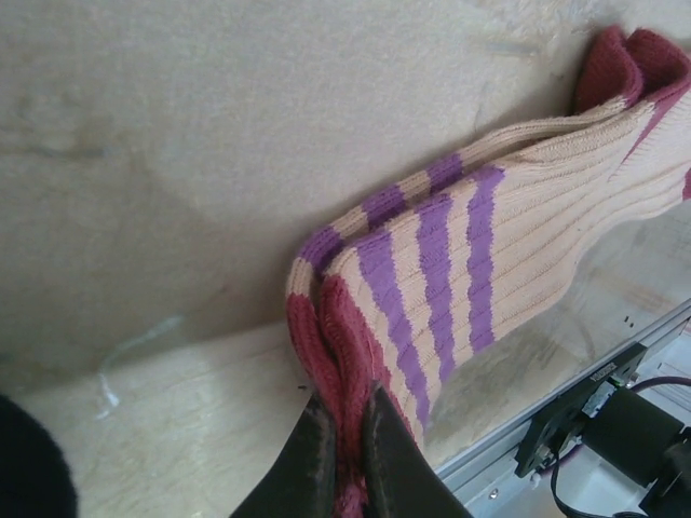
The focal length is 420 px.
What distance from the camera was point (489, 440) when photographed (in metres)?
0.273

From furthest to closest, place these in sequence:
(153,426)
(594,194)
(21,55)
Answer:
1. (594,194)
2. (153,426)
3. (21,55)

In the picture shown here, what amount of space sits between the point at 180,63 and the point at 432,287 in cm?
9.2

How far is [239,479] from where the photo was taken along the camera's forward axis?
133mm

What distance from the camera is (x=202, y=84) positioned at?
0.075 m

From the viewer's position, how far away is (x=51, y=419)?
0.283ft

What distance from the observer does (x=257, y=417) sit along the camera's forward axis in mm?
124

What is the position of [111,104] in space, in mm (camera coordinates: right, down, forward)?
(-37, -25, 68)

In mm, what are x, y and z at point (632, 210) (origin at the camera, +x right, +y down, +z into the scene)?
(144, -22, 206)

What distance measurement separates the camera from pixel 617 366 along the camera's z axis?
1.244 feet

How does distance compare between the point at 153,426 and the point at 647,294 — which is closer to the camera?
the point at 153,426

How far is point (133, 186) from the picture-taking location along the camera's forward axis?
0.248 ft

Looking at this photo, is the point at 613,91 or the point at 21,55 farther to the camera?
the point at 613,91

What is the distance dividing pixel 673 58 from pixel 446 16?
9.1cm

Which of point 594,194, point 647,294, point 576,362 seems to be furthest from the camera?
point 647,294

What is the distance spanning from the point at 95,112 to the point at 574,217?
16.7 cm

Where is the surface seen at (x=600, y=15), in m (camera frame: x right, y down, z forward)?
(0.085, -0.079, 0.136)

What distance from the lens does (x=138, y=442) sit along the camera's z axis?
0.337 ft

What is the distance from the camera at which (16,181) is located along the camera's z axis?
0.213 feet

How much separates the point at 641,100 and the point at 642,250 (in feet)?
0.651

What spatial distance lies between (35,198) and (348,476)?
0.069 m

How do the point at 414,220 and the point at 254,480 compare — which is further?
the point at 254,480

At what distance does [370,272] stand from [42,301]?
70 mm
